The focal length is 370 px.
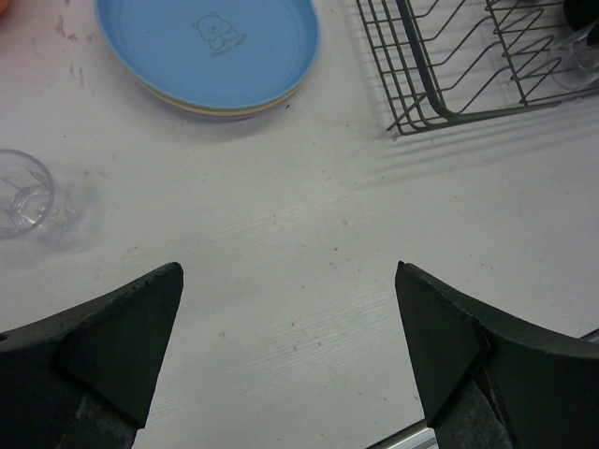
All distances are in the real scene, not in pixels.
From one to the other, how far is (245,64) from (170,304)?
0.934 feet

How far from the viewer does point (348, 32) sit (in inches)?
16.07

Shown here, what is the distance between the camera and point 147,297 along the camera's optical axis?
0.117m

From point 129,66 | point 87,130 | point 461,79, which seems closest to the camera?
point 129,66

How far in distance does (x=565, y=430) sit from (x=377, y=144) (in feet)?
1.178

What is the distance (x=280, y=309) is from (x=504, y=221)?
278mm

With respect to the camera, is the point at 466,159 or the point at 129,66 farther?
the point at 466,159

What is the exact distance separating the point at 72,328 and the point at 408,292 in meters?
0.109

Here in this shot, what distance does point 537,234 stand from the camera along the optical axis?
1.401ft

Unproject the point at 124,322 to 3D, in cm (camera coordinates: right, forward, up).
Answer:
(-5.1, 10.2, -2.7)

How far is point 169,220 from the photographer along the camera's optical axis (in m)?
0.334

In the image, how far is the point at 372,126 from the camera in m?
0.397

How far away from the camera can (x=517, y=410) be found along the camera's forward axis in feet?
0.236

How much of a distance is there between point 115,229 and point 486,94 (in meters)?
0.438

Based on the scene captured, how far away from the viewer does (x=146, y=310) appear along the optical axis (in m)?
0.116

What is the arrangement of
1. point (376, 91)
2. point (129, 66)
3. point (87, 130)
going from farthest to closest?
point (376, 91), point (87, 130), point (129, 66)

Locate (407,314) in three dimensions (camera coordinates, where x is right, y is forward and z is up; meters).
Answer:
(0.039, 0.140, -0.034)

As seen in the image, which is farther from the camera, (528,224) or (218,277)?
(528,224)

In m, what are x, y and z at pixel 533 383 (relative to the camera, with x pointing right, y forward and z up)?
(0.043, 0.067, -0.029)

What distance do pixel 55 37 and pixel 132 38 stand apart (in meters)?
0.080

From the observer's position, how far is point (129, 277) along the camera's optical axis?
319 mm

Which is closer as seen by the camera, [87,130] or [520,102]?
[87,130]

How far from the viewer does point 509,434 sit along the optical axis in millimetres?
75
